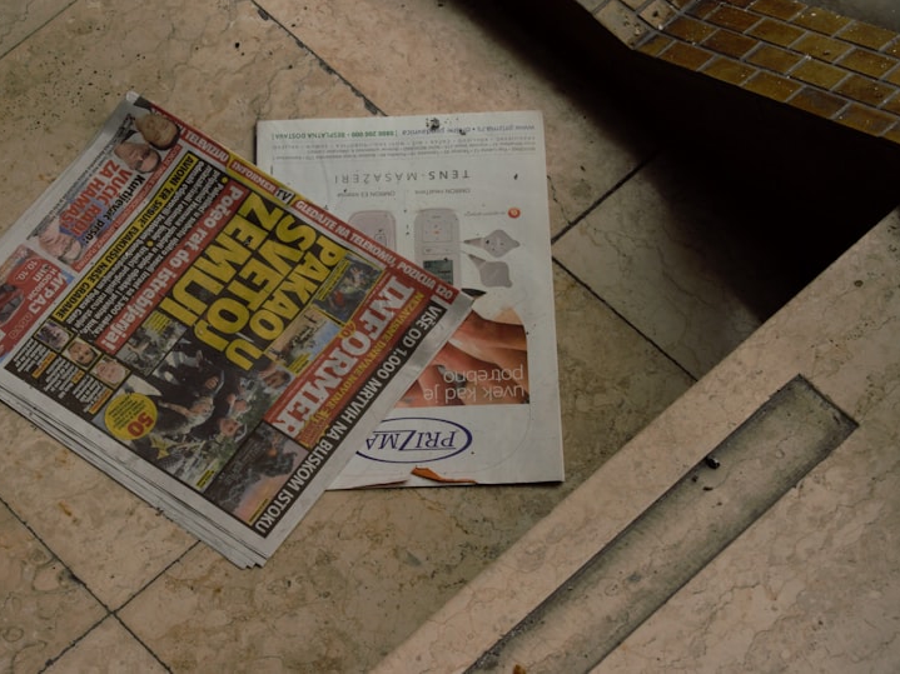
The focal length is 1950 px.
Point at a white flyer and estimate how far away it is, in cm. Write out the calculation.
Position in the image: (471, 250)
Edge pixels: (403, 119), (505, 483)
Size in the image = √((505 − 403)² + (483 − 119)²) = 378 px
Real size ≈ 31.3 cm
Distance = focal length × real size / size in the image = 1950 × 31.3 / 378 = 161.5 cm
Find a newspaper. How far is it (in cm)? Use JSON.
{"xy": [194, 329], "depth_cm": 159.8}
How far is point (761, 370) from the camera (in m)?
1.42
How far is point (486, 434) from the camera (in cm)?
156.4
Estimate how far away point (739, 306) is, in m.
1.58
